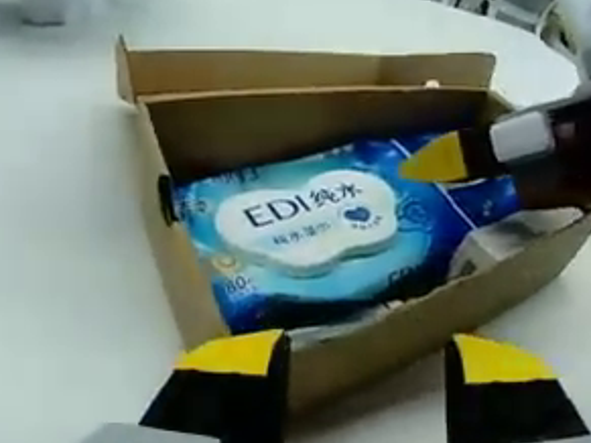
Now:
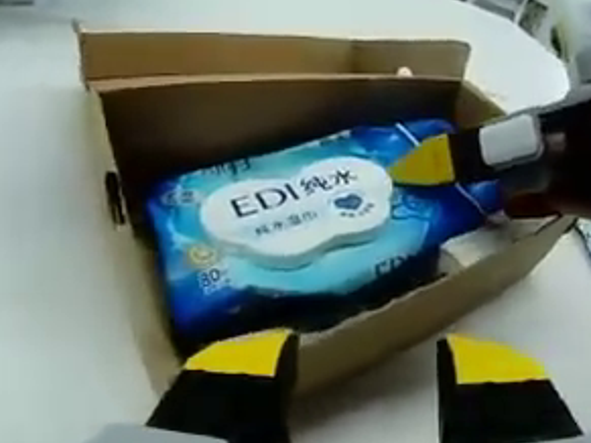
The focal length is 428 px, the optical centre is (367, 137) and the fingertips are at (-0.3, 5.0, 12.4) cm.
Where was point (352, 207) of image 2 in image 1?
[362, 219]
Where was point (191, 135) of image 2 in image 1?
[234, 143]
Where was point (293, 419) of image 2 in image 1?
[304, 420]
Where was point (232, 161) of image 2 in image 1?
[240, 171]
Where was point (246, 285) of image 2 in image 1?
[272, 292]
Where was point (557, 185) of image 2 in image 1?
[566, 179]
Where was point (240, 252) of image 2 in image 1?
[262, 261]
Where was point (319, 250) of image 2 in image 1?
[336, 260]
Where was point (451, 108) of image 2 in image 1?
[476, 118]
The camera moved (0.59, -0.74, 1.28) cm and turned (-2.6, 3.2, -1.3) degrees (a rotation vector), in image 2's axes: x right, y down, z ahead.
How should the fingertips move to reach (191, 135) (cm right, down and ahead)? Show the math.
Same point in image 1: (234, 143)
Lens distortion: too large to triangulate
Depth by eye ≈ 23.5 cm
Right of the camera ≈ -10.2 cm
Down from the camera ≈ -0.1 cm
From the fingertips = (right, down, depth) - fingertips = (-10.2, -0.1, 23.5) - (-0.3, 5.0, 12.4) = (-9.9, -5.1, 11.1) cm
Would closing now pinch that exact spot? no
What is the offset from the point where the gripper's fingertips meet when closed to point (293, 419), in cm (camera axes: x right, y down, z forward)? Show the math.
Same point in image 1: (304, 420)
Lens distortion: too large to triangulate
Depth by eye ≈ 17.4 cm
Right of the camera ≈ -3.6 cm
Down from the camera ≈ 13.8 cm
From the fingertips = (right, down, depth) - fingertips = (-3.6, 13.8, 17.4) - (-0.3, 5.0, 12.4) = (-3.3, 8.8, 5.0) cm
Would closing now pinch that exact spot? no
